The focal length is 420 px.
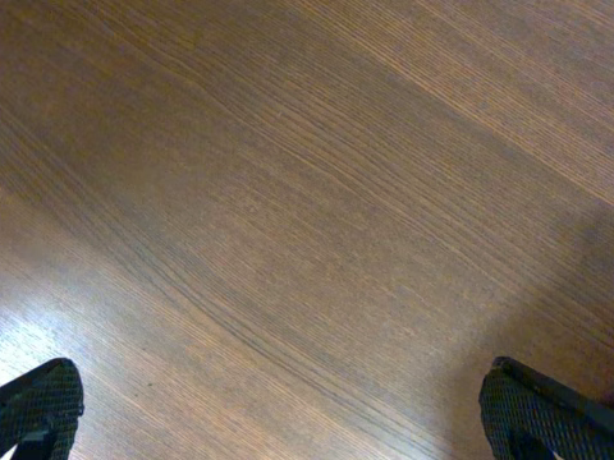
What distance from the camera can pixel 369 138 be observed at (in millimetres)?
359

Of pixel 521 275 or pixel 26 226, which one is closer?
pixel 521 275

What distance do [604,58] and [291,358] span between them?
363mm

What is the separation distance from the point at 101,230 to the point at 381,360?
277mm

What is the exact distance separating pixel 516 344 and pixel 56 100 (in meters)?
0.463

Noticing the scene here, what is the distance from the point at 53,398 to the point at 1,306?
0.383m

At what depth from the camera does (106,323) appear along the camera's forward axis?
374 mm

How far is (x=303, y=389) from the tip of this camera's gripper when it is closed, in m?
0.289

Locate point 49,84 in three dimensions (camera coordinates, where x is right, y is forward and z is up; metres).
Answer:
(-0.240, 0.375, 0.135)

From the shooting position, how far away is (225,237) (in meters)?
0.367

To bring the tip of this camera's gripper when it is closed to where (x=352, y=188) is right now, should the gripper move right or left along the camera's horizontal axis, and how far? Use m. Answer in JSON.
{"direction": "right", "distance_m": 0.044}

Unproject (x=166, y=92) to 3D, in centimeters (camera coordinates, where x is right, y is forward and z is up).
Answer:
(-12.6, 36.9, 12.4)

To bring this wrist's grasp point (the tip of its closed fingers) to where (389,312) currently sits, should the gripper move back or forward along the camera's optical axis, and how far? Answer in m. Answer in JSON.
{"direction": "forward", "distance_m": 0.265}

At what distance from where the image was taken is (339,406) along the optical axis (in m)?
0.363

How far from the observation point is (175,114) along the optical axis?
1.209 feet

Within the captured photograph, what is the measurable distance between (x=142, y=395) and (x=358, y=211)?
0.257 m

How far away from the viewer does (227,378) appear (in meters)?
0.368

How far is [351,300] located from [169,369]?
17.6 cm

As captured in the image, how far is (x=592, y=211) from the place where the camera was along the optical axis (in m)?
0.350

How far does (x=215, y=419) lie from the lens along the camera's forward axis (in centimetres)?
36.9

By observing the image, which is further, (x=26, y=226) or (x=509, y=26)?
(x=26, y=226)

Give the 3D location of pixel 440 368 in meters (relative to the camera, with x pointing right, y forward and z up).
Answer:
(0.114, 0.358, -0.118)

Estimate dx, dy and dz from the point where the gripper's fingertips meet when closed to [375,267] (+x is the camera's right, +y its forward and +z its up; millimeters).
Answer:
(63, 265, 2)

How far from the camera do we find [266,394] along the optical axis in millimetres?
366
